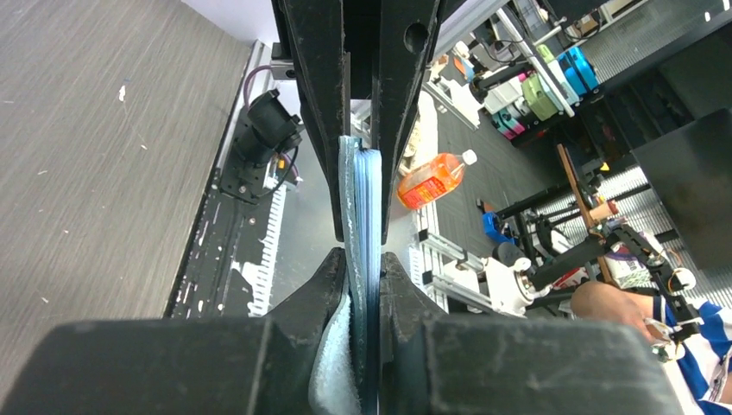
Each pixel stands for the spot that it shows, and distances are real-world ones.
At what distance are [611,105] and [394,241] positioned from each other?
487.0cm

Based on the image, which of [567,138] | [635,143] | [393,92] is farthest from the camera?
[567,138]

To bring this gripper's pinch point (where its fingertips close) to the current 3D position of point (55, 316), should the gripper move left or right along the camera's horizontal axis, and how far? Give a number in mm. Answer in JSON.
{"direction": "left", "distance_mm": 317}

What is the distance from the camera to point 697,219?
9.869 ft

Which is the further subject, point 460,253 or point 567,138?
point 567,138

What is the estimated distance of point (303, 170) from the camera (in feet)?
2.409

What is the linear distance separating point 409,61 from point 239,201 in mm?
517

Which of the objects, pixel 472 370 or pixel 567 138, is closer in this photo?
pixel 472 370

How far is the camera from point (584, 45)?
4615 mm

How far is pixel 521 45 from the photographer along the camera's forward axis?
2.965 feet

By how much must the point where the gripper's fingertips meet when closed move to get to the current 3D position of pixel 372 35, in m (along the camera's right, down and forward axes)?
(0.005, -0.091, 0.006)

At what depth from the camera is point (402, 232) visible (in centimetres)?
87.8

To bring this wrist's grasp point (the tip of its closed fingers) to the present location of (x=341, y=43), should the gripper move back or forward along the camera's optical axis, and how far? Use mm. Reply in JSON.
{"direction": "back", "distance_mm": 23}

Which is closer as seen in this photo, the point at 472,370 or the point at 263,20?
the point at 472,370

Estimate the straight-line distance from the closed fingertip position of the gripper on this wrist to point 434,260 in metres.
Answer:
0.800

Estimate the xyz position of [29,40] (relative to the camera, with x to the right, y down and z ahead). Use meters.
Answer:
(-0.436, -0.220, 0.479)

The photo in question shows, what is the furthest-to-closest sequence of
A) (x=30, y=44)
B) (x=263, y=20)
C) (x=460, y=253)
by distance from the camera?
(x=460, y=253) → (x=263, y=20) → (x=30, y=44)

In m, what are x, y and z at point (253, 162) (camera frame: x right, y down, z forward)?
(-0.190, -0.081, 0.629)

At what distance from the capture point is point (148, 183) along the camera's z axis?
50.8 cm

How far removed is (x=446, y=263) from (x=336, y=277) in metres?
0.887

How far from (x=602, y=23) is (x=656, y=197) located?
248.1 cm

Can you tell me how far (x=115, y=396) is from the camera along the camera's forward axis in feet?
0.098

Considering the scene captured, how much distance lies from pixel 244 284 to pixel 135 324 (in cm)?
53.9

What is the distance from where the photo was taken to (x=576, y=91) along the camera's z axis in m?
4.453

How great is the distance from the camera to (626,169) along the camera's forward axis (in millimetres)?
3723

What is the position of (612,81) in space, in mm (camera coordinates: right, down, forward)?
(2857, -1482, 4274)

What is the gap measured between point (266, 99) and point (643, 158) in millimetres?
4191
